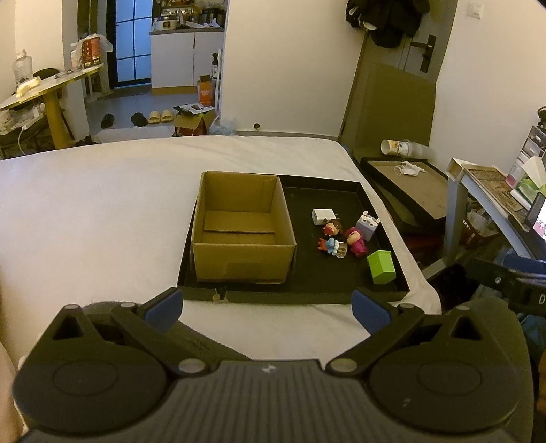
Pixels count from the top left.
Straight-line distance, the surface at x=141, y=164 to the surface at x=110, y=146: 20.1 cm.
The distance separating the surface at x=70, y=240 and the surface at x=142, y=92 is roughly 275.8 cm.
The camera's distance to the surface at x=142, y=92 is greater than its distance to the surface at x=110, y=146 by 174.3 cm.
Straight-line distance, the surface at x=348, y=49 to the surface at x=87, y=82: 287.7 cm.
